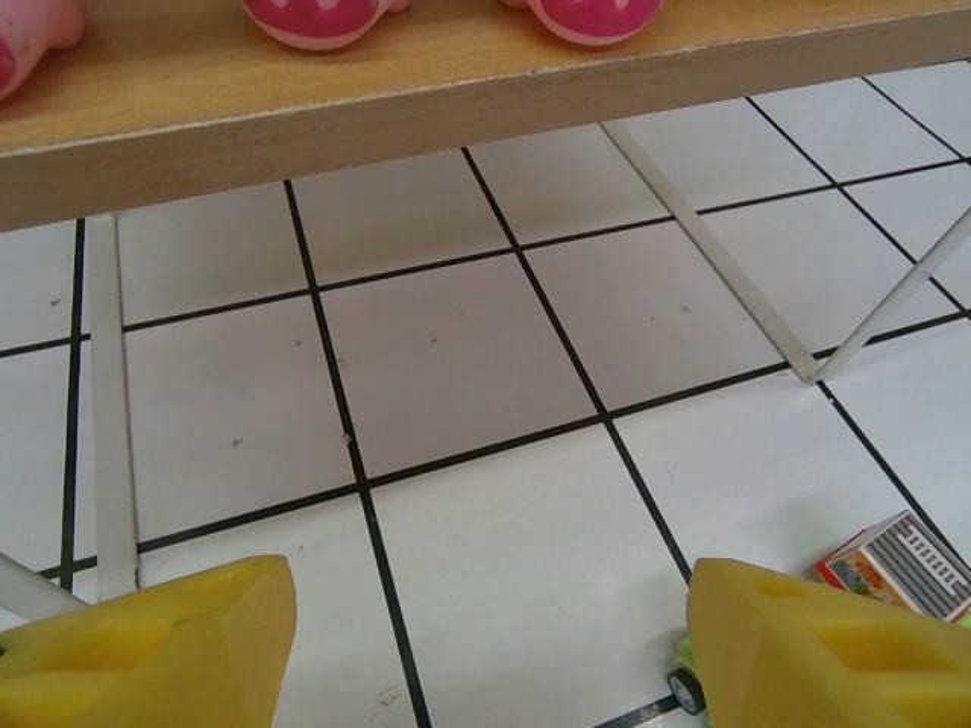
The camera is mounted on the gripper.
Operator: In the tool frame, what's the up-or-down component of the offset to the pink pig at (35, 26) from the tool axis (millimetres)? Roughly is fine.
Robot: up: 77
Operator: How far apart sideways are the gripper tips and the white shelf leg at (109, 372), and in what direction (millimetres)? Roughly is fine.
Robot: left: 153
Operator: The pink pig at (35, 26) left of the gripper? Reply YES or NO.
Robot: YES.
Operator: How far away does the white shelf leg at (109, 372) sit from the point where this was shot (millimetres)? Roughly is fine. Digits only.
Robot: 241
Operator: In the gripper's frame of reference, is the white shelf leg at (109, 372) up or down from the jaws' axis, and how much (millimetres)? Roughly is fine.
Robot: down: 37
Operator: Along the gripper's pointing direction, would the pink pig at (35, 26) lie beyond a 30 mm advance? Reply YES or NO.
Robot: NO.
